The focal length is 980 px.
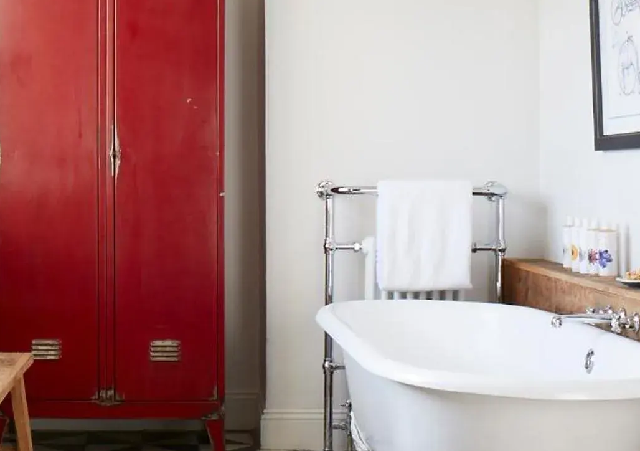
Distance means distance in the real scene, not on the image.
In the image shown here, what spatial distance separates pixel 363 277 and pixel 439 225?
43cm

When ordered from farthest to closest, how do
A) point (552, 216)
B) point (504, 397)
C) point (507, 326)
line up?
point (552, 216)
point (507, 326)
point (504, 397)

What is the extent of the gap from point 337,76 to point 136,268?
1.19 meters

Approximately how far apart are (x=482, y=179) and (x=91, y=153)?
167 cm

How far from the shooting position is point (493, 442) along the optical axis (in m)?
2.55

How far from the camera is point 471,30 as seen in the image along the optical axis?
4.30 metres

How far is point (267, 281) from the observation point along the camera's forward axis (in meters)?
4.22

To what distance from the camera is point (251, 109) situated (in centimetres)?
452

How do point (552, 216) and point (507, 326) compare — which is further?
point (552, 216)

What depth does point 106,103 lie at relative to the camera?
3.88m

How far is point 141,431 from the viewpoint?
443cm

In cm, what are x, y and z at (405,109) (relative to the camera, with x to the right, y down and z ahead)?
(36, -50, 428)

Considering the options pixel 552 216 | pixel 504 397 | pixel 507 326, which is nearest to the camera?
pixel 504 397

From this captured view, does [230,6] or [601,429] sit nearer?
[601,429]

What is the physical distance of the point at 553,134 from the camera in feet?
13.9

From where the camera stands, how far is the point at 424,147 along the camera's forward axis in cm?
431

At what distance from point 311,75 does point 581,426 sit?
2.13 metres

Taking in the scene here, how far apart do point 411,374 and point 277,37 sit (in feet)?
6.68

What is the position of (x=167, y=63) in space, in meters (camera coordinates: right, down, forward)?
(-0.62, -0.65, 3.91)

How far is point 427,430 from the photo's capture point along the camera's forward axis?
267 centimetres

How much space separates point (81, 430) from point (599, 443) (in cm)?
256

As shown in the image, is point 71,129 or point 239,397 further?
point 239,397

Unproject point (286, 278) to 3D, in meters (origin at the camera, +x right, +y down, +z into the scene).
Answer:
(-0.15, 0.22, 4.23)
